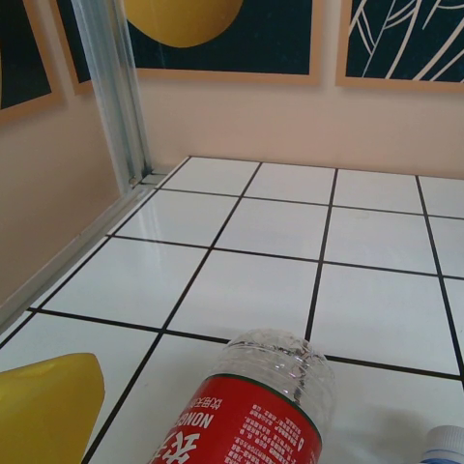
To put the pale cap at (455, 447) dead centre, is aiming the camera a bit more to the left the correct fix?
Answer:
No.
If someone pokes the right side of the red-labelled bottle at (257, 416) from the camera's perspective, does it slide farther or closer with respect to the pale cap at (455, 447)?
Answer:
Farther.
